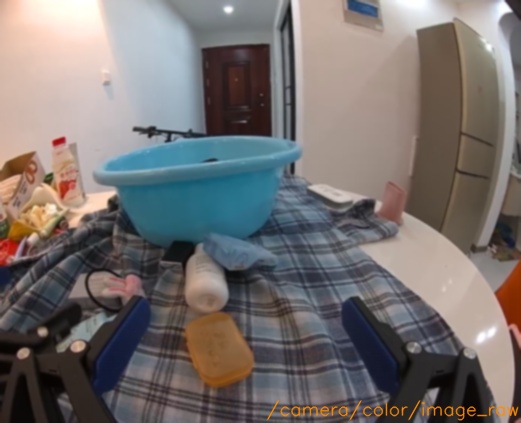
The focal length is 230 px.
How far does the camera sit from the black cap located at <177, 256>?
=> 0.232 m
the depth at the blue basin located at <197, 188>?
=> 0.215 m
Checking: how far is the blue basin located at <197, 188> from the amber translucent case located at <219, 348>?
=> 0.145 m
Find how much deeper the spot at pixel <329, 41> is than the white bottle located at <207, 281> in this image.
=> 0.997 m
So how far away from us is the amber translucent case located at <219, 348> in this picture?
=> 0.142 m
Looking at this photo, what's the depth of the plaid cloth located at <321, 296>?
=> 0.215 m
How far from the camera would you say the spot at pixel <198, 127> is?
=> 3.355 m
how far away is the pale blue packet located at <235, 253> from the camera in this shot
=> 0.200 m
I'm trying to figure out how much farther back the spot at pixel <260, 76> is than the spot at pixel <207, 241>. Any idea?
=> 3.265 m
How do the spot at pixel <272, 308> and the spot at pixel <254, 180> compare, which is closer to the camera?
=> the spot at pixel <272, 308>
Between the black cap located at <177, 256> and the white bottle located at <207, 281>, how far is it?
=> 0.067 m
